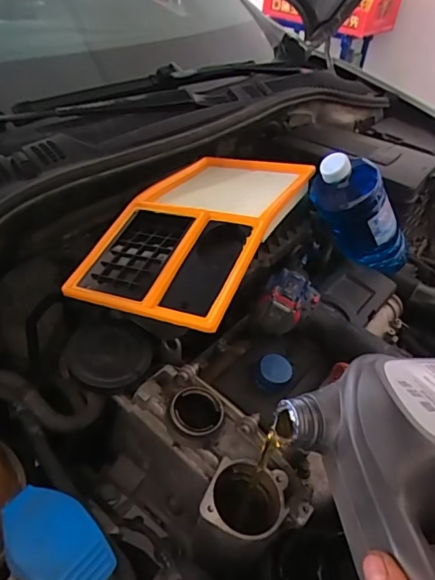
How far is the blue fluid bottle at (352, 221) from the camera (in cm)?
70.1
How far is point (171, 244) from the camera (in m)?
0.563
